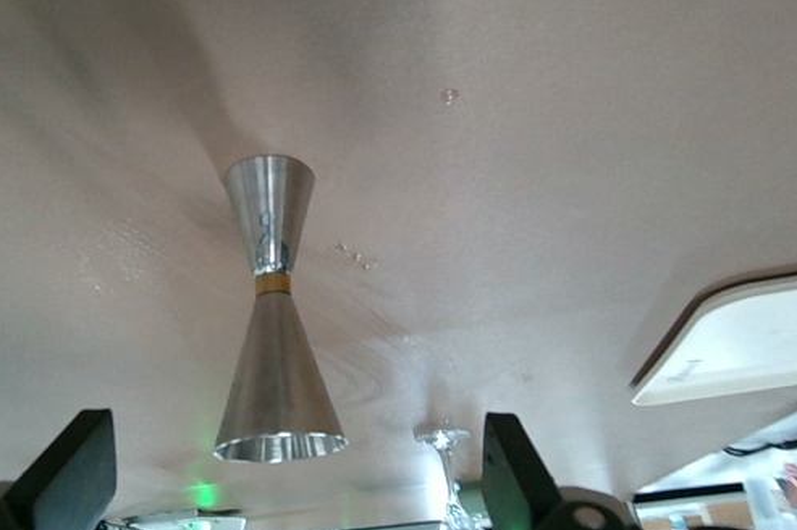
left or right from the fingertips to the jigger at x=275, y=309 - Left
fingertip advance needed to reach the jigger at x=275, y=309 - 7.9 cm
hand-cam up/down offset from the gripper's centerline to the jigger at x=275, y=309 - Up: 1.8 cm
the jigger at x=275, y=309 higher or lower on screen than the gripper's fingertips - Higher
